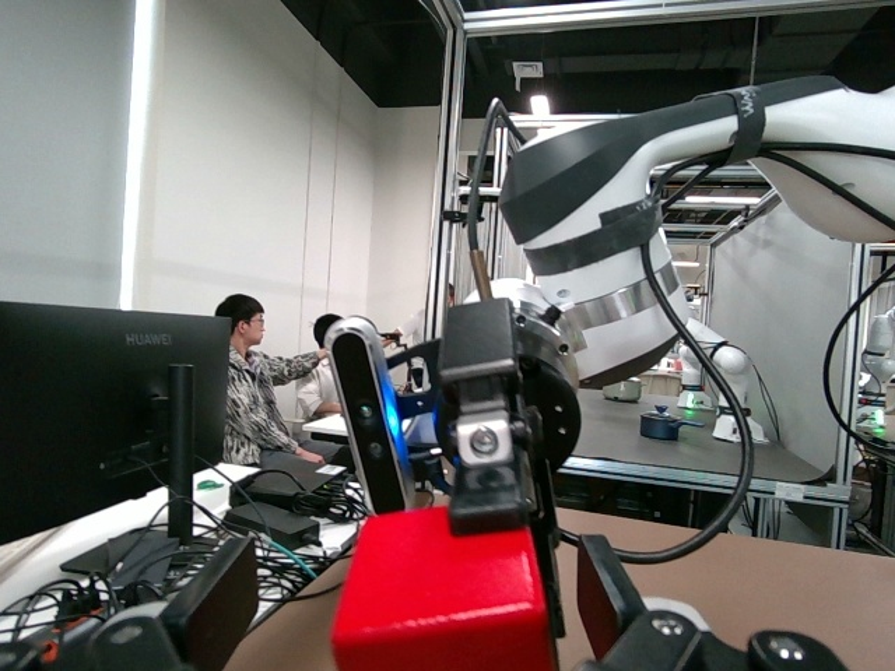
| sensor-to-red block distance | 0.121 metres. |
